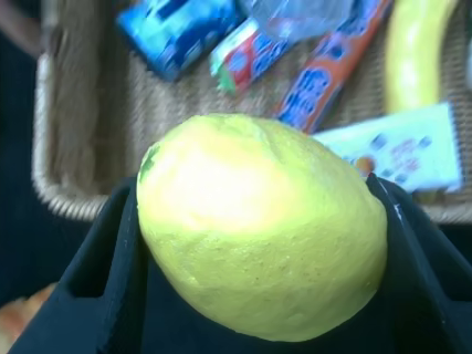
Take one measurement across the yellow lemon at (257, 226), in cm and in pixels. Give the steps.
Real size: about 7.5 cm
Edge pixels: (141, 168), (378, 287)
Apparent size = sqrt((378 - 141)^2 + (287 - 168)^2) = 265 px
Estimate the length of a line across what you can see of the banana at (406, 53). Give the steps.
Real size: about 3.4 cm
Edge pixels: (385, 50), (439, 60)
Apparent size = sqrt((439 - 385)^2 + (60 - 50)^2) = 55 px
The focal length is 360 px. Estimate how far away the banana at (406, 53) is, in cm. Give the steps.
Distance from the camera = focal length * real size / apparent size = 360 * 3.4 / 55 = 22.3 cm
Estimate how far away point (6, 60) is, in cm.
26.0
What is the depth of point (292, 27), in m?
0.211
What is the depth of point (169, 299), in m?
0.250
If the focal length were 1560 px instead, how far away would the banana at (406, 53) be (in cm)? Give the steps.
Distance from the camera = focal length * real size / apparent size = 1560 * 3.4 / 55 = 96.4 cm
